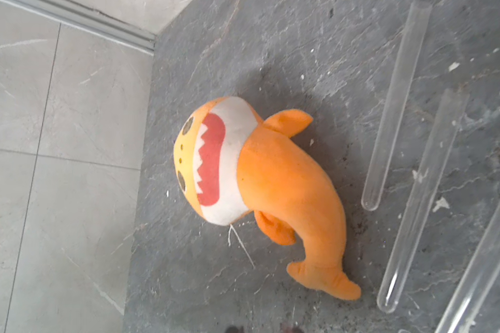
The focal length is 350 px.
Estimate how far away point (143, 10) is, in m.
0.715
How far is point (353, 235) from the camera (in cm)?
28.4
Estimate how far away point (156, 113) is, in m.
0.704
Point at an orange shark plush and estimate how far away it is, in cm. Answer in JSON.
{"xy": [244, 170], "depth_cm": 29.6}
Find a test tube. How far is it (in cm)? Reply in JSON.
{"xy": [454, 99], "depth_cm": 23.6}
